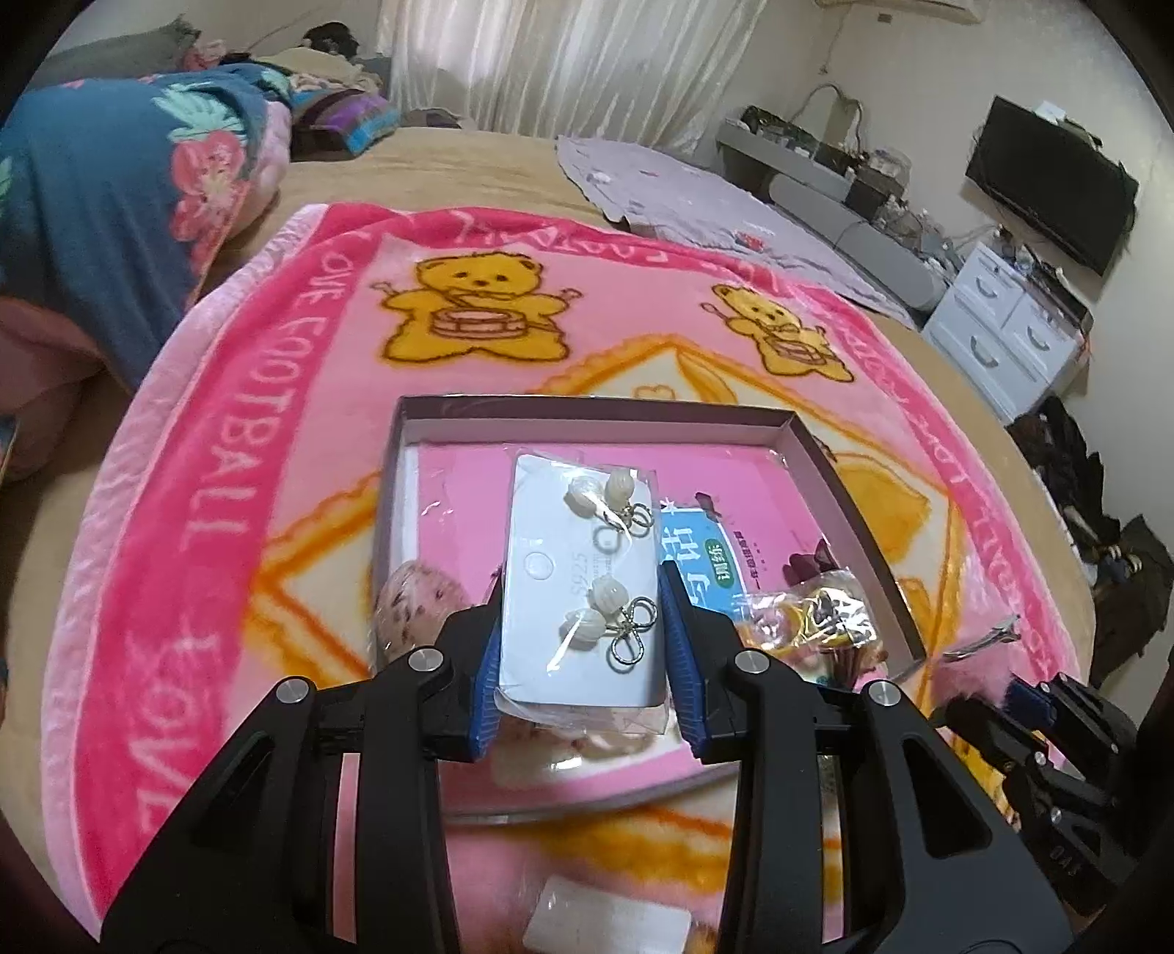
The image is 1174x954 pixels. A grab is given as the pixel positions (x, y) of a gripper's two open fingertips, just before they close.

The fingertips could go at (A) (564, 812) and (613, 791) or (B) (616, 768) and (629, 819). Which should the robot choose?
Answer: B

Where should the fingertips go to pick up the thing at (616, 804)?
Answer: [[576, 774], [588, 831]]

